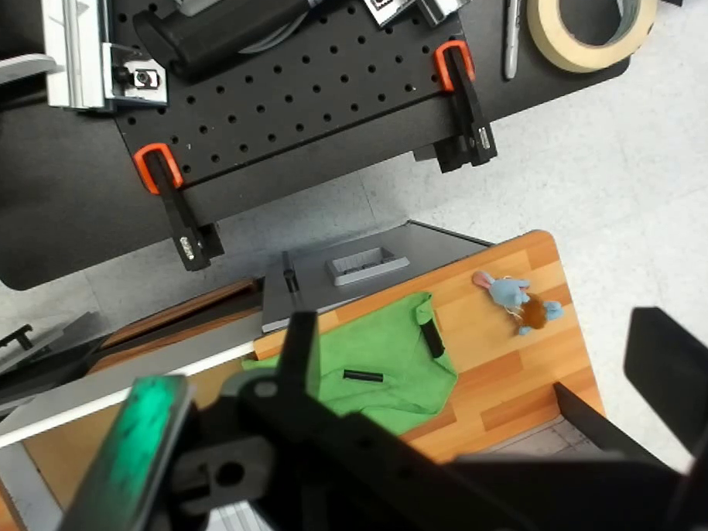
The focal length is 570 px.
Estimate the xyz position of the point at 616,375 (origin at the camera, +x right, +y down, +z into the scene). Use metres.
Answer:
(0.644, 0.269, 1.362)

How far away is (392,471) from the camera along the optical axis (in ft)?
0.275

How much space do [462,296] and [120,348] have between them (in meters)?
0.663

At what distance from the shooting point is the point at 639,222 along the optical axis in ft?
4.321

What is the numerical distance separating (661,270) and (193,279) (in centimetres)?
109.6

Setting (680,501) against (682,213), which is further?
(682,213)

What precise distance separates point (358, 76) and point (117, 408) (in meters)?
0.540

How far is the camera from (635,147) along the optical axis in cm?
128.8

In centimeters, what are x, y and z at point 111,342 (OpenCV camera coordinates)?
(-45.6, 14.5, 109.2)

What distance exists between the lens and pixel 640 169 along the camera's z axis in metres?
1.298

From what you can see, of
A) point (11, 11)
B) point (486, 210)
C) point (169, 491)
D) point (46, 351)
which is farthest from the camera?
point (486, 210)

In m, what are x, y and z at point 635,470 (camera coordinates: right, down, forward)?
(0.047, 0.034, 0.092)

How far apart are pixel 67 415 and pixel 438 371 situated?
449mm

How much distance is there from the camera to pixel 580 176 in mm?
1285

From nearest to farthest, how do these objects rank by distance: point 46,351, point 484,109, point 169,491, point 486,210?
1. point 169,491
2. point 484,109
3. point 46,351
4. point 486,210

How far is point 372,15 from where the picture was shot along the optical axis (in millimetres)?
498

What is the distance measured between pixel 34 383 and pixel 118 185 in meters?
0.609

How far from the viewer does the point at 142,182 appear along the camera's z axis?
51.0cm

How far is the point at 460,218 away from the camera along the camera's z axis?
50.00 inches

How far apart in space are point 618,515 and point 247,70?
48.7cm

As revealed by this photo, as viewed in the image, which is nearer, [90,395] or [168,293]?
[90,395]

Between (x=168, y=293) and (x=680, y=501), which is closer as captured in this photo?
(x=680, y=501)

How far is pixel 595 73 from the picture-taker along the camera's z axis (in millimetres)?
537
